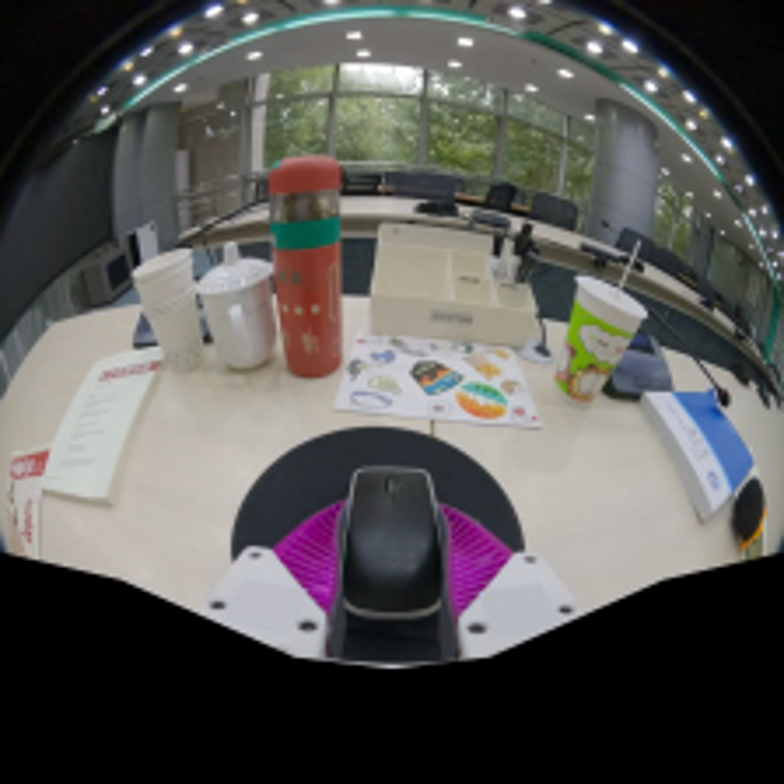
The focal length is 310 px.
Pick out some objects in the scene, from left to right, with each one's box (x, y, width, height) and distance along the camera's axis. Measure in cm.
- white paper cup: [133, 248, 59, 60]; 24.3 cm
- white paper cup: [147, 298, 56, 73]; 29.4 cm
- white ceramic mug: [196, 245, 80, 126]; 25.8 cm
- black round mouse pad: [231, 427, 294, 133]; 23.0 cm
- red thermos bottle: [270, 158, 73, 220]; 20.4 cm
- colorful sticker sheet: [336, 332, 206, 95]; 33.4 cm
- beige storage box: [371, 224, 168, 122]; 39.4 cm
- white paper cup: [553, 276, 95, 126]; 24.3 cm

